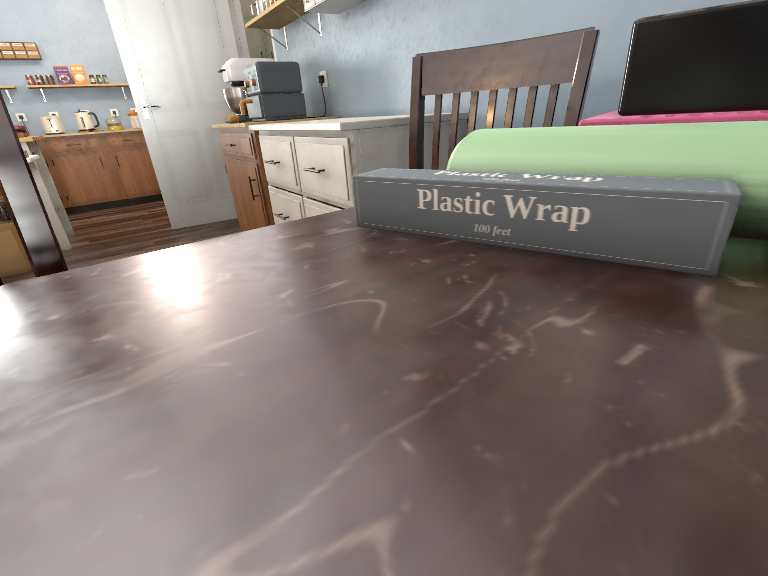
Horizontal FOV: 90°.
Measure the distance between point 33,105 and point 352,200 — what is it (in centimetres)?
524.3

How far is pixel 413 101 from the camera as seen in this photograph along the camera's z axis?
1.058 m

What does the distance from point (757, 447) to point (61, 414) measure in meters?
0.278

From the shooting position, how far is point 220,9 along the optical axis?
316.3cm

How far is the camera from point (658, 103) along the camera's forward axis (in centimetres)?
55.1

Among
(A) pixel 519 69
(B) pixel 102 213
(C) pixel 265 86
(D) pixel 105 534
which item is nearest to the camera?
(D) pixel 105 534

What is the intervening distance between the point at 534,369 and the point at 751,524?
0.275 ft

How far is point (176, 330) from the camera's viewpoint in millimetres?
237

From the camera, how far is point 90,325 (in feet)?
0.823

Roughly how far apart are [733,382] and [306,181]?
1.555 m

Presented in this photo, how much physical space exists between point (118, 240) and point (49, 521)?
153.88 inches

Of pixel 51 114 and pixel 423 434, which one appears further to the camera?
pixel 51 114

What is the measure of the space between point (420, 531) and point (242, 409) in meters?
0.092

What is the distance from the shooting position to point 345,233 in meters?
0.406

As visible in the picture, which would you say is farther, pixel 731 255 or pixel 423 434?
pixel 731 255

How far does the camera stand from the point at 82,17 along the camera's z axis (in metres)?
4.377

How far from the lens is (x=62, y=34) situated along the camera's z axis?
433.0 cm

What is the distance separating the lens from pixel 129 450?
0.151 metres

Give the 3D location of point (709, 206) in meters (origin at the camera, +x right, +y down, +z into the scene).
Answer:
(0.206, -0.052, 0.245)

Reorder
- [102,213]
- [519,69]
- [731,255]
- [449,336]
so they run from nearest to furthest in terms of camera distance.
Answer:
[449,336]
[731,255]
[519,69]
[102,213]

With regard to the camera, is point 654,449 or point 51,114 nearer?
point 654,449

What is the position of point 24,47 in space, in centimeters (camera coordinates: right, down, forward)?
(-383.1, -256.3, 411.2)

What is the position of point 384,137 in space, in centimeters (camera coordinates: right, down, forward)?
(0.2, -49.9, 128.0)
